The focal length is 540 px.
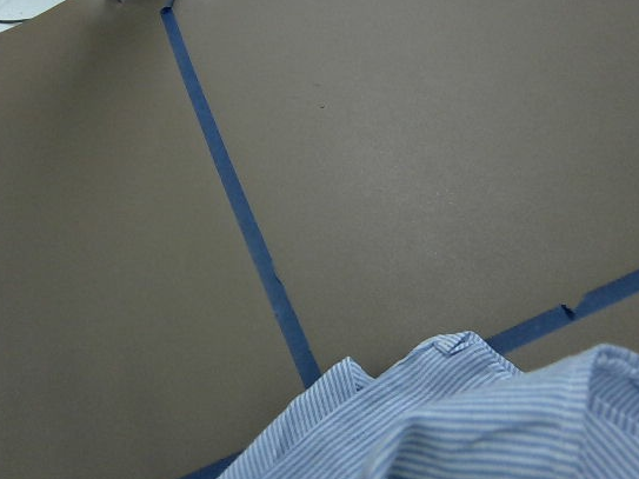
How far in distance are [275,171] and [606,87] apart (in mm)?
210

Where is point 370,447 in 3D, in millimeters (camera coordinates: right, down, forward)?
(21, 87, 231)

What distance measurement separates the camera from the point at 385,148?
331 millimetres

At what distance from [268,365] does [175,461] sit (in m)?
0.060

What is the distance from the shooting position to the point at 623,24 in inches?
13.95

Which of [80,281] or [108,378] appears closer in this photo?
[108,378]

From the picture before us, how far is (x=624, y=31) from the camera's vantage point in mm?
351

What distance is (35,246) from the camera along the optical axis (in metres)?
0.333

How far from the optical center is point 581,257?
0.277 meters

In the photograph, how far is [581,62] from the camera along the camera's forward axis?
0.343 metres

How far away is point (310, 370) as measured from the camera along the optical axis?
10.57 inches

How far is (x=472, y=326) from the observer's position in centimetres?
26.7

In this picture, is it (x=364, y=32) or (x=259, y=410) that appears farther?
(x=364, y=32)

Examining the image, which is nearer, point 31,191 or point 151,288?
point 151,288

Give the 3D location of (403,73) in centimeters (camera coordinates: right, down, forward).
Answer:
(5.6, -11.1, 36.1)

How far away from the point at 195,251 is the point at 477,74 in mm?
211

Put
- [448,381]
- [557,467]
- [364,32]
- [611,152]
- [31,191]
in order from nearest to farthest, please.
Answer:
[557,467]
[448,381]
[611,152]
[31,191]
[364,32]

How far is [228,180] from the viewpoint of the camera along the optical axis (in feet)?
1.105

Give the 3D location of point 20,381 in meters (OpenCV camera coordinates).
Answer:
(-0.157, 0.075, 0.289)

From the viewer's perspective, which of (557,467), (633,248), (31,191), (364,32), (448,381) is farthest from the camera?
(364,32)

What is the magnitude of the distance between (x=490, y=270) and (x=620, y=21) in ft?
0.691

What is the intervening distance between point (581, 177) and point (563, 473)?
18.7 cm

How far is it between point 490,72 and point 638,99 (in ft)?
0.291
